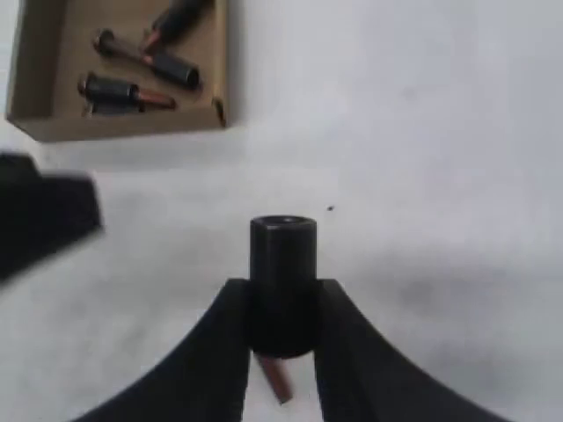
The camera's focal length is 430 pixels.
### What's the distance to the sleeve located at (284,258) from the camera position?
approx. 0.11 meters

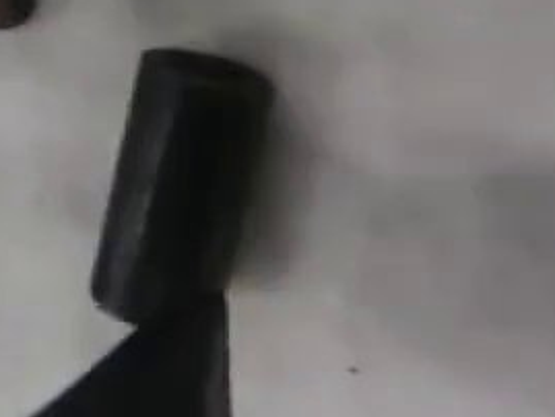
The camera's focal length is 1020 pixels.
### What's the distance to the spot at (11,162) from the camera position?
approx. 0.16 meters

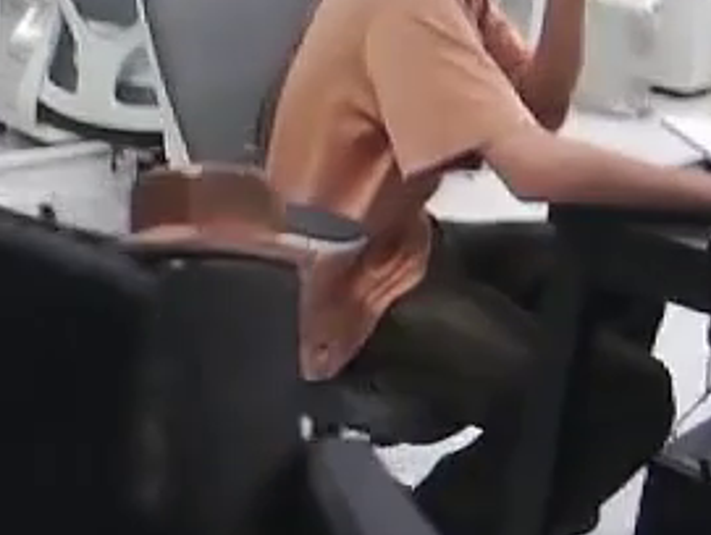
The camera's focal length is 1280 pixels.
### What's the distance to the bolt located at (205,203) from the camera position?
approx. 0.12 meters

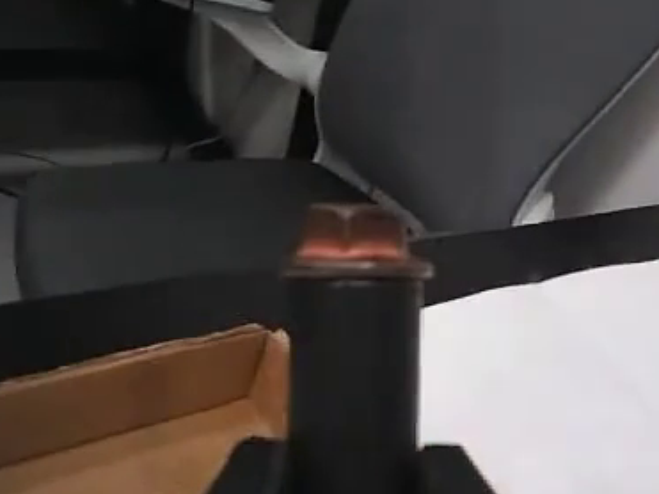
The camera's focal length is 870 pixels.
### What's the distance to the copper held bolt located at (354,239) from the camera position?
approx. 0.11 meters

